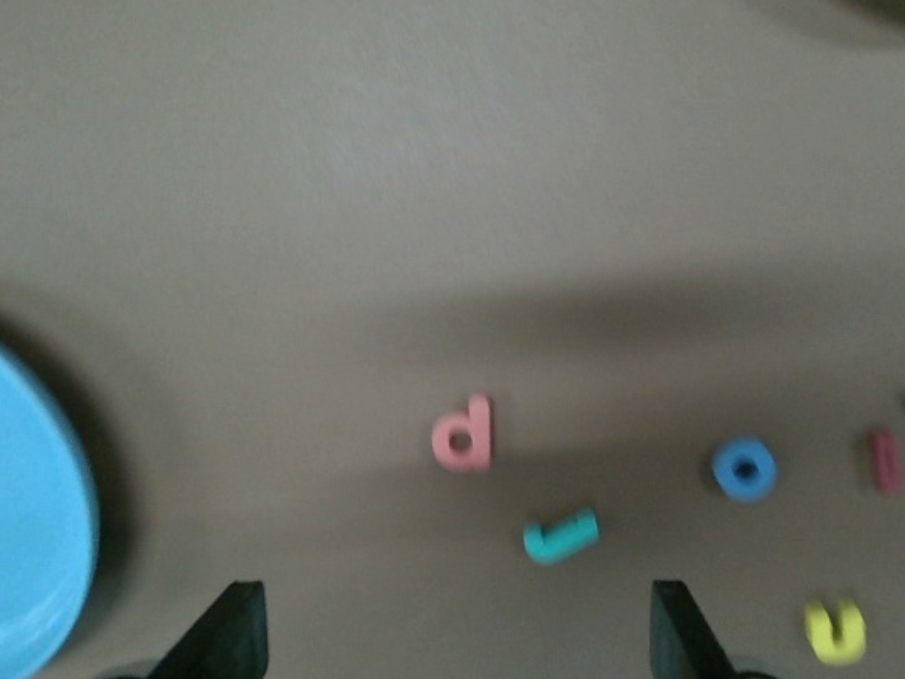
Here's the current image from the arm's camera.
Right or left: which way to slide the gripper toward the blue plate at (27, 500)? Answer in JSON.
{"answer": "left"}
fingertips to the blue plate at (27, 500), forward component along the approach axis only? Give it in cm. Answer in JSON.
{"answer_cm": 12.7}
